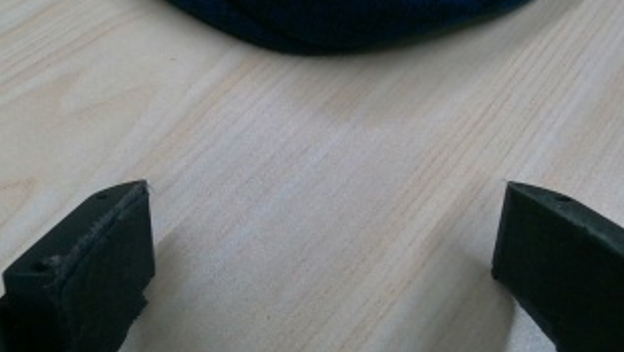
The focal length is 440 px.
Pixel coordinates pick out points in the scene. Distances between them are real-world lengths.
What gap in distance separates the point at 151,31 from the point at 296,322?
10.3 centimetres

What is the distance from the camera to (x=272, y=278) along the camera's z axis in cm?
10.7

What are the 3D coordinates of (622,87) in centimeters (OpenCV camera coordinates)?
(9.7, -2.8, 14.1)

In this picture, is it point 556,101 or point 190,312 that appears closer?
point 190,312

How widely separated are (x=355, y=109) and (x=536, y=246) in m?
0.07

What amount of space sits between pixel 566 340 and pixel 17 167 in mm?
135

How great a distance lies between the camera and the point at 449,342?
0.10 m

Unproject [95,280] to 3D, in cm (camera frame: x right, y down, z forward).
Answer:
(-3.4, 1.7, 6.7)

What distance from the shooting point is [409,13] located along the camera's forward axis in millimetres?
133

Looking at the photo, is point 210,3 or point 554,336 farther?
point 210,3

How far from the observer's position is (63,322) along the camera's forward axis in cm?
5.9

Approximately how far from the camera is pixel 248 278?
10.7cm

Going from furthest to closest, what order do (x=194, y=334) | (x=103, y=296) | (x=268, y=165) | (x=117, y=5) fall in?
(x=117, y=5)
(x=268, y=165)
(x=194, y=334)
(x=103, y=296)

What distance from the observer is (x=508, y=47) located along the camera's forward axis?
0.15 meters

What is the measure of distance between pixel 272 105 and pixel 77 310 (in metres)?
0.08

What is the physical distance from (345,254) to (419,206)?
25 mm

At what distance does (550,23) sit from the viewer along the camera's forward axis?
0.15 meters

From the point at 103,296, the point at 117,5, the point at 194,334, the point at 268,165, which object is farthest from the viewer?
the point at 117,5

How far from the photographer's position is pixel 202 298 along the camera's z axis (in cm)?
10.4

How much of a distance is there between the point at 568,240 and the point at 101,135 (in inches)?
4.55

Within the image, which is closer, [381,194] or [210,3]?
[381,194]

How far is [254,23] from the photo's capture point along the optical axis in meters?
0.14

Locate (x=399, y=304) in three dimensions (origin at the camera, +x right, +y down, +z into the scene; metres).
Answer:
(0.021, 0.031, 0.106)
